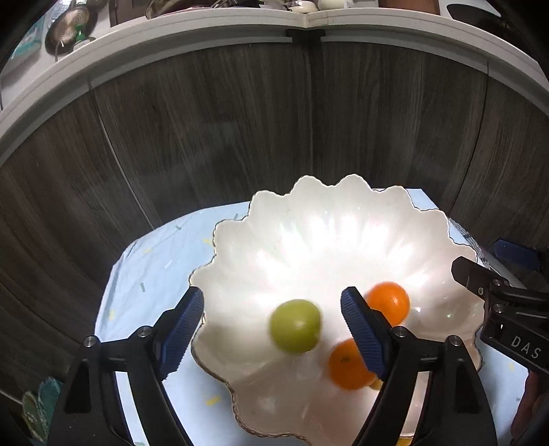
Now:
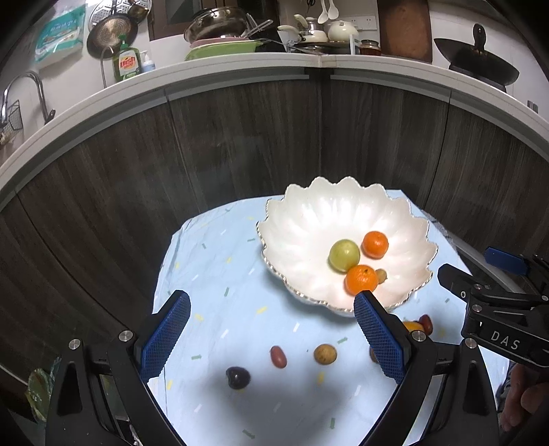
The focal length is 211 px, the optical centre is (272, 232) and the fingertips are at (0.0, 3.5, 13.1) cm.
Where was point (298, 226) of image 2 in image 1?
[273, 258]
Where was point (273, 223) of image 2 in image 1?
[227, 261]
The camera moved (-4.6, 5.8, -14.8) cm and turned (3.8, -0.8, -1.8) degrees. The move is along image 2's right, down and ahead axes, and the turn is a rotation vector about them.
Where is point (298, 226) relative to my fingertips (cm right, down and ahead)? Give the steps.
Same point in image 1: (273, 258)
Lens distortion: small
Without the rotation = (273, 258) rotated by (-3.8, 0.8, 1.8) degrees = (275, 272)
Shift in y = 272 - 226 = 46 px
Pixels from centre = 272 - 232 = 40 px
Depth = (focal length * move down - pixels from centre * move ahead) / shift = (211 * 5.8 - 40 * (-14.8)) / 46 = (1223.8 - (-592)) / 46 = 1815.8 / 46 = 39.5 cm
Right of the camera: about 5.0 cm
Down from the camera: about -1.1 cm
Offset = (right, down, depth) - fingertips = (5.0, -1.1, 39.5) - (0.0, 3.5, 13.1) = (5.0, -4.6, 26.4) cm
Would closing now pinch that exact spot? no
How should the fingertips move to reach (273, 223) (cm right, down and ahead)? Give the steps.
Same point in image 1: (227, 261)
Lens distortion: small
Without the rotation = (227, 261) rotated by (-3.8, 0.8, 1.8) degrees = (228, 274)
Shift in y = 274 - 223 = 51 px
Pixels from centre = 274 - 232 = 42 px
Depth = (focal length * move down - pixels from centre * move ahead) / shift = (211 * 5.8 - 42 * (-14.8)) / 51 = (1223.8 - (-621.6)) / 51 = 1845.4 / 51 = 36.2 cm
Right of the camera = (x - centre x) * depth / focal length = (273 - 272) * 36.2 / 211 = 0.2 cm
Down from the camera = (y - centre y) * depth / focal length = (223 - 232) * 36.2 / 211 = -1.5 cm
Offset = (right, down, depth) - fingertips = (0.2, -1.5, 36.2) - (0.0, 3.5, 13.1) = (0.2, -5.0, 23.1) cm
Would closing now pinch that exact spot? no
